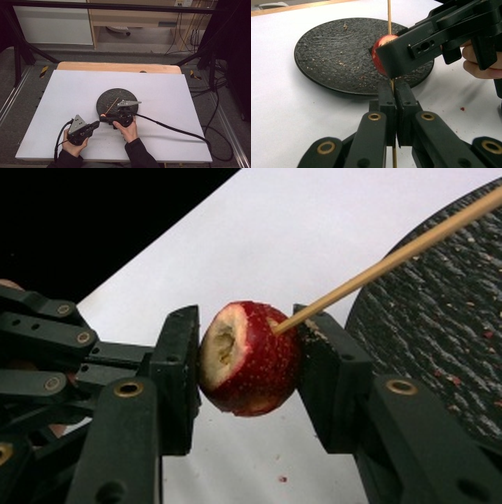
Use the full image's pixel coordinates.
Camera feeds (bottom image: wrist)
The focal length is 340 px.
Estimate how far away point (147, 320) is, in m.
0.32
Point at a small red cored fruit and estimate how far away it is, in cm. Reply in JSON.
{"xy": [248, 358], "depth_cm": 8.1}
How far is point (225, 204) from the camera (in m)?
0.39
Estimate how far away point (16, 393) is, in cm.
12.1
